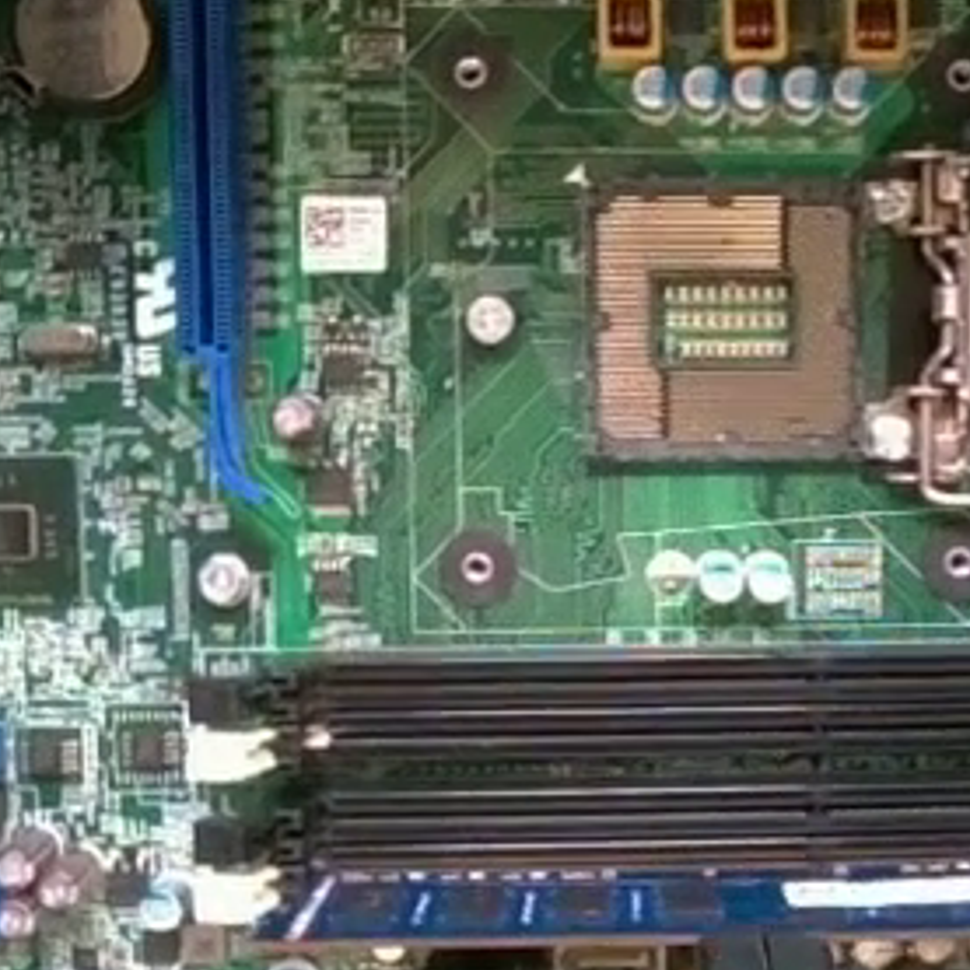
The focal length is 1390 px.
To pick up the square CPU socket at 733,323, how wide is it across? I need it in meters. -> It's about 0.039 m across.
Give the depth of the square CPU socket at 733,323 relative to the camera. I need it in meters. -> Close to 0.211 m.
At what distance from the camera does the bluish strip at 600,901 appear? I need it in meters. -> Approximately 0.198 m.
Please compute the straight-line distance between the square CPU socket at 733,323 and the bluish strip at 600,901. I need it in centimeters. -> Best guess: 8.8 cm.
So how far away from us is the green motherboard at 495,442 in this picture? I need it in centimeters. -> That's 21.2 cm.
